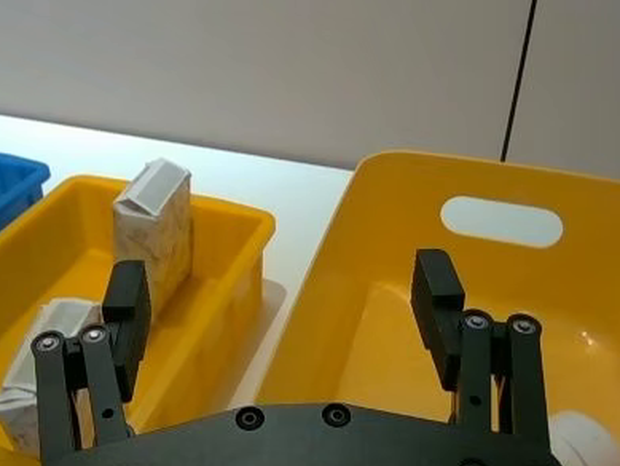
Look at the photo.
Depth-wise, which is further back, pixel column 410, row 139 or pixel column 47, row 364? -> pixel column 410, row 139
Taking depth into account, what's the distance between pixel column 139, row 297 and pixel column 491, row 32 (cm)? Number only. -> 48.4
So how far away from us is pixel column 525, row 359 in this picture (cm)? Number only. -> 15.4
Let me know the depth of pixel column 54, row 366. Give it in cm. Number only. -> 14.8
